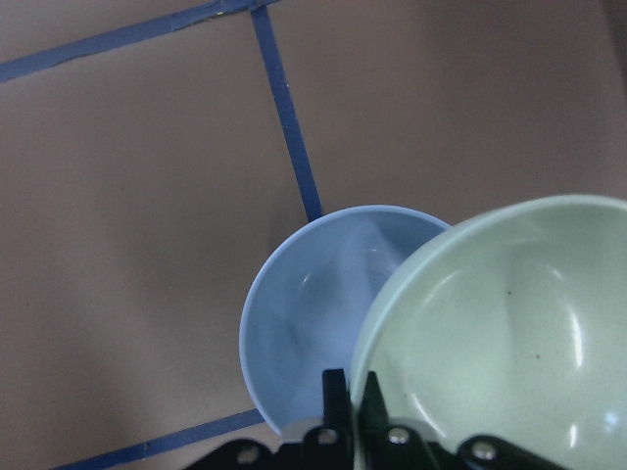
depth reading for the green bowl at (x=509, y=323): 192 millimetres.
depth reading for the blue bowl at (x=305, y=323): 276 millimetres.
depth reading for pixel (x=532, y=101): 274 millimetres.
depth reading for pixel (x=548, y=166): 279 millimetres.
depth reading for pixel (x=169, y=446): 286 millimetres.
